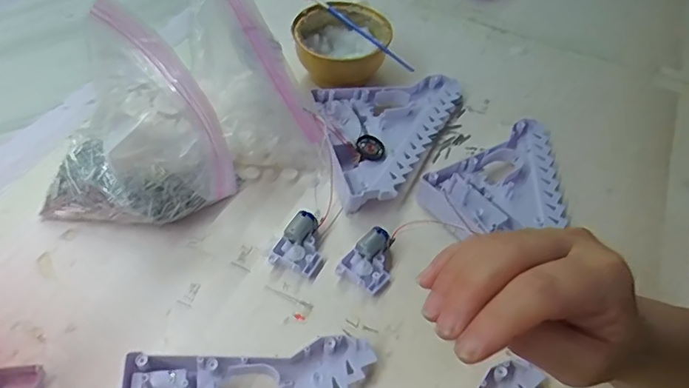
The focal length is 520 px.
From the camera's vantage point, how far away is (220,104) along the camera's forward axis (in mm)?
466

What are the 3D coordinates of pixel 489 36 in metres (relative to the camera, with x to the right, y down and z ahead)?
(0.168, -0.181, 0.599)

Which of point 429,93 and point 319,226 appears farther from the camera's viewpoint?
point 429,93

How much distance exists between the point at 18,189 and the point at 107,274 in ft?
0.433

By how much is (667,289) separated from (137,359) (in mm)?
564

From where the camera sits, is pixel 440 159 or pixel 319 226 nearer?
pixel 319 226

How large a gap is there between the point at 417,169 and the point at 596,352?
26.9 centimetres

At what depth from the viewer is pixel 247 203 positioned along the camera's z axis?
44.3 centimetres

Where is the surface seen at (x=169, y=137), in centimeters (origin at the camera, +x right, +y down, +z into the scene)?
(-12.9, -4.2, 38.2)

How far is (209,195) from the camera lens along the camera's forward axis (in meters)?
0.409

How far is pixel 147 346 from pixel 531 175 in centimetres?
34.1

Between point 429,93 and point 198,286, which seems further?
point 429,93

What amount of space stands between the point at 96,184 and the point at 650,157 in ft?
1.575

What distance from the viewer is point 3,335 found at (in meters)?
0.362

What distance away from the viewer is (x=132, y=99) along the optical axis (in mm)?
368

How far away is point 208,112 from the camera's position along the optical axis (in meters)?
0.380

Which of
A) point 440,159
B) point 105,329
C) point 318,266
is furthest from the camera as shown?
point 440,159

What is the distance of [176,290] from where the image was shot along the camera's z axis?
15.36 inches

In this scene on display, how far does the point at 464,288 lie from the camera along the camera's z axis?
0.217 meters

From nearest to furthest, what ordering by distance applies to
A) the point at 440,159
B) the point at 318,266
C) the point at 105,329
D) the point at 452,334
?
the point at 452,334 → the point at 105,329 → the point at 318,266 → the point at 440,159

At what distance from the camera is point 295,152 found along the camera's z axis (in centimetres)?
47.1

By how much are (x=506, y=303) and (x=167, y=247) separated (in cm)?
29.4

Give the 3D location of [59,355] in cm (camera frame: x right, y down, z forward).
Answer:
(-19.4, 11.0, 35.4)
